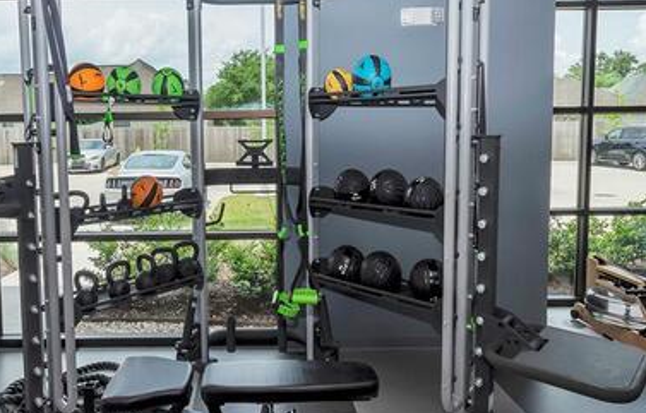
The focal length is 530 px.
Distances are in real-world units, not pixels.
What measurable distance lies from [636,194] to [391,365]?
273 centimetres

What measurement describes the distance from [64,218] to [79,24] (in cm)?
169

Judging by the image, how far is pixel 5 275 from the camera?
141 inches

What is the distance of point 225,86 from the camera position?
3629mm

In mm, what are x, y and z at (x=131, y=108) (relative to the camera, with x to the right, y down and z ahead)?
(-1338, -680, 3496)

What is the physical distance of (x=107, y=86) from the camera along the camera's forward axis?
252 centimetres

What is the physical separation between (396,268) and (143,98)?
164cm

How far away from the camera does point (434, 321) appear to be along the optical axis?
2798mm

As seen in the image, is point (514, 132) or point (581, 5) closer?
point (514, 132)

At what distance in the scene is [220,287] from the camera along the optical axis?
397 centimetres

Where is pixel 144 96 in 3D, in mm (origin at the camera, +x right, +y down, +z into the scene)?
(-940, -578, 2652)

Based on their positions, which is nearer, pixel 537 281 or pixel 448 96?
pixel 448 96

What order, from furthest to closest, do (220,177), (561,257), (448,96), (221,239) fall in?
(561,257) → (221,239) → (220,177) → (448,96)

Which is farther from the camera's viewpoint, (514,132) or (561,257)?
(561,257)

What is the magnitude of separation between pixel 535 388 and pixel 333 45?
7.96 ft

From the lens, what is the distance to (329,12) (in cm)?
348

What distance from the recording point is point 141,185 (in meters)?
2.71

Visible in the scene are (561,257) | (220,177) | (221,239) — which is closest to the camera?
(220,177)

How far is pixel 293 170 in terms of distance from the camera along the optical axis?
10.2ft

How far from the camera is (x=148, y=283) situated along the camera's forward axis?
2873 millimetres

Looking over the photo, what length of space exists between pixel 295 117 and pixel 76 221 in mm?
1609

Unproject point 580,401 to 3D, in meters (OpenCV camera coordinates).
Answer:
(1.39, 1.07, 3.23)

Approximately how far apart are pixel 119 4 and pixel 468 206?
8.66 ft
